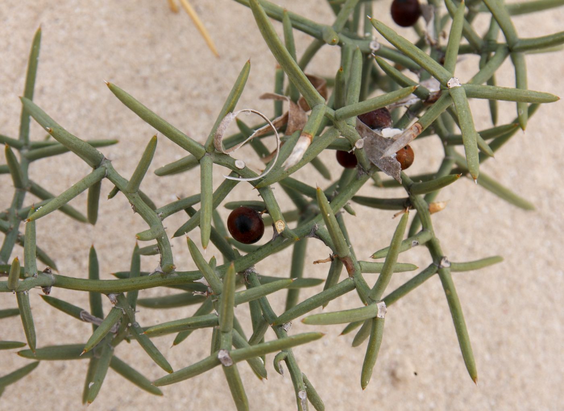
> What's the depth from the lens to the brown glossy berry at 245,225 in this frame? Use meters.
roughly 0.136 m
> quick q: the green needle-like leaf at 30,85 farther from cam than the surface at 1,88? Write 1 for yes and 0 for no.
0
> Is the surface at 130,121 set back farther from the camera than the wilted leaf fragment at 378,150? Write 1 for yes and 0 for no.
1
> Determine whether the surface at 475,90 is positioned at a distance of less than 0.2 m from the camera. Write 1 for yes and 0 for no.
1
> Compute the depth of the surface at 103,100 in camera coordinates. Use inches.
roughly 8.6 in
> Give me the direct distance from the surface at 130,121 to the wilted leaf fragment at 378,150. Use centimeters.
roughly 9.9 cm
